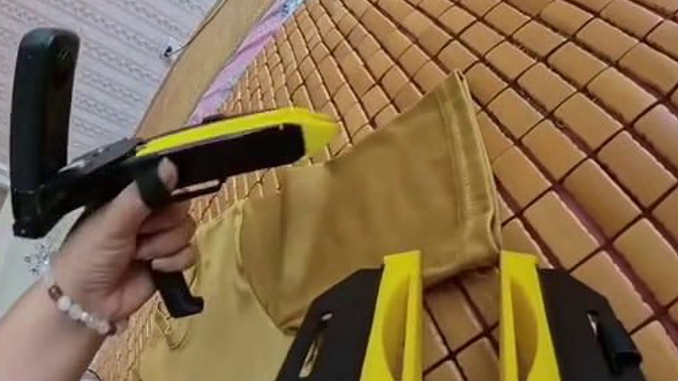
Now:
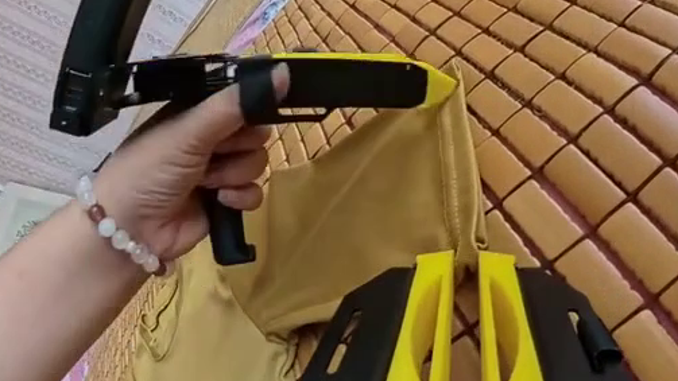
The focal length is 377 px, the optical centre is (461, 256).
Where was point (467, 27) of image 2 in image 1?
[490, 33]
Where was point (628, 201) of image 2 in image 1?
[643, 216]
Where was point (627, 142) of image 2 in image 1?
[644, 158]
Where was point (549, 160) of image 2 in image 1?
[569, 173]
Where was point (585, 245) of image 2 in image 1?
[601, 257]
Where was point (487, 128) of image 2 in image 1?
[509, 137]
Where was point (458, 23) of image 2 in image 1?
[482, 29]
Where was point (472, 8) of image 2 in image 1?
[495, 14]
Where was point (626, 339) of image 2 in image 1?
[635, 348]
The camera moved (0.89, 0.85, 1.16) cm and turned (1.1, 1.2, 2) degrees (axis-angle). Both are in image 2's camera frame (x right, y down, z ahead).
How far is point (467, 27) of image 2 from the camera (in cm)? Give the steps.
In image 1: (490, 33)
Lens distortion: too large to triangulate
Estimated depth ≈ 33.1 cm
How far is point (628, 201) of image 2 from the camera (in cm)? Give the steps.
In image 1: (643, 216)
Lens distortion: too large to triangulate
Estimated depth ≈ 21.9 cm
